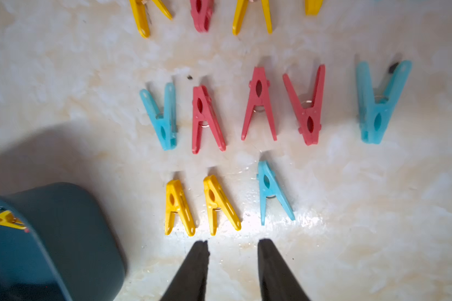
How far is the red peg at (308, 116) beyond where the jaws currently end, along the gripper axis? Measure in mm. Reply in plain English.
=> The red peg at (308, 116): 76 mm.
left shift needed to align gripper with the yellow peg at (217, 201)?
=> Yes.
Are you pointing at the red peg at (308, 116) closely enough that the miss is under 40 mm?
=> No.
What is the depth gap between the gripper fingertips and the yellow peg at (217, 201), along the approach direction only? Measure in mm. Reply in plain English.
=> That'd be 70 mm.
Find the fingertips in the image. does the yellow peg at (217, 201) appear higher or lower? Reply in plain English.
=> The yellow peg at (217, 201) is higher in the image.
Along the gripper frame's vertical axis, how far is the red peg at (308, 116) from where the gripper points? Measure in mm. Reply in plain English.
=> In gripper coordinates, the vertical correction needed to align with the red peg at (308, 116) is 47 mm up.
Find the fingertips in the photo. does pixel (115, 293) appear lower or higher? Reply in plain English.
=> Pixel (115, 293) is lower in the photo.
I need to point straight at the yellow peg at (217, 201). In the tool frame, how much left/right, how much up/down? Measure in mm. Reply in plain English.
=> Go 13 mm to the left and 28 mm down.
